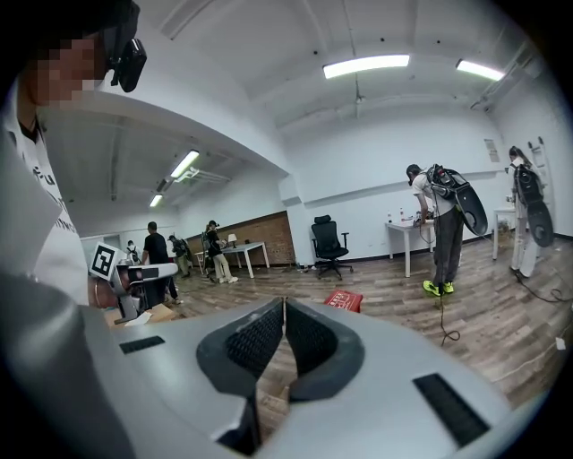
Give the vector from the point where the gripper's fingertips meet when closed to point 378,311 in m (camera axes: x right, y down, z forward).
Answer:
(0.989, 0.774, 1.039)

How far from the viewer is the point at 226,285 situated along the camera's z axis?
2794 millimetres

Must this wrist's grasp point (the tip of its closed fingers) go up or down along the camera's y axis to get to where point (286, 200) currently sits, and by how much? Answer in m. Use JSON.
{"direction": "up", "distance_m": 0.763}

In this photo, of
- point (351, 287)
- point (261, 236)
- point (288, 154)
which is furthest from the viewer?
point (261, 236)

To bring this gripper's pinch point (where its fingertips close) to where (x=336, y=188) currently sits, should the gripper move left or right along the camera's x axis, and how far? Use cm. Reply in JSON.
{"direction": "right", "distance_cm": 105.2}

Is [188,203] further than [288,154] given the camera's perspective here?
Yes

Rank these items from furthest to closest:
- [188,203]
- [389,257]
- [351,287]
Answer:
[188,203]
[389,257]
[351,287]

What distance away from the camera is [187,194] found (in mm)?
4622

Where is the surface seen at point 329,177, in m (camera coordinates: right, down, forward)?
(0.913, -1.159, 2.621)

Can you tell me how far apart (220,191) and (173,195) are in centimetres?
236.7

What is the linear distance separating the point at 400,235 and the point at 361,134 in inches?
86.27

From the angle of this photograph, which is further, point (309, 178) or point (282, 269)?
point (282, 269)

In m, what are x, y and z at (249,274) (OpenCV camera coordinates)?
(-0.914, 1.074, 3.342)

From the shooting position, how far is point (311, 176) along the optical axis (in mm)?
2770

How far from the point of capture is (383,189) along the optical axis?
7.502 feet

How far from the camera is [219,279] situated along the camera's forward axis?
309.9 cm

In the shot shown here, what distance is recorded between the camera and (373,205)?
7.953ft

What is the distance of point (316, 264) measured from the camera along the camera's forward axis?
297.7 cm

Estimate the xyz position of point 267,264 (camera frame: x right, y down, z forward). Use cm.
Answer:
(-48.8, 88.2, 366.4)

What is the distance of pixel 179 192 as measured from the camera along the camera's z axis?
424.6 cm

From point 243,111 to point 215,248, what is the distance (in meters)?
2.804

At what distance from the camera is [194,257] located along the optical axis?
5.183m

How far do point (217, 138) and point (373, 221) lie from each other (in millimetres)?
2962

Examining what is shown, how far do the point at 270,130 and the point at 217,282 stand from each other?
141.60 inches

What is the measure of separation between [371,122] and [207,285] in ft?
17.086

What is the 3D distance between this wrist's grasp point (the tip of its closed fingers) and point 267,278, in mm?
2949
